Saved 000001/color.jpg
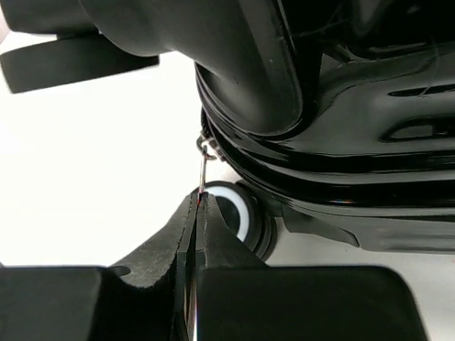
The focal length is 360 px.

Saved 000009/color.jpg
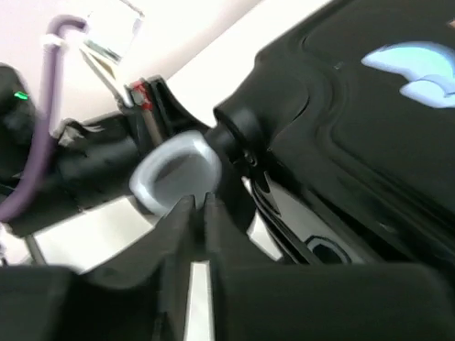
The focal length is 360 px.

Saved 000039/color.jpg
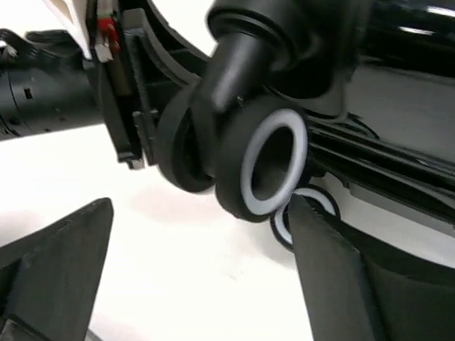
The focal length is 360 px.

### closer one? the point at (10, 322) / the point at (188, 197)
the point at (10, 322)

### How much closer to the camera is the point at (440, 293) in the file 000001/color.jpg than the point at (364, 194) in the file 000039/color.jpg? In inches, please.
4 in

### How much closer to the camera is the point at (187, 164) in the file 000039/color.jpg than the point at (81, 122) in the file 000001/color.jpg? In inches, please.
9 in

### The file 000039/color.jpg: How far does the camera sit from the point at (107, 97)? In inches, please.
8 in

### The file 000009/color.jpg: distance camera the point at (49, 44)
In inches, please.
8 in

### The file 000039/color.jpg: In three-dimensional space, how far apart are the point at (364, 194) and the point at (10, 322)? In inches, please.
11 in

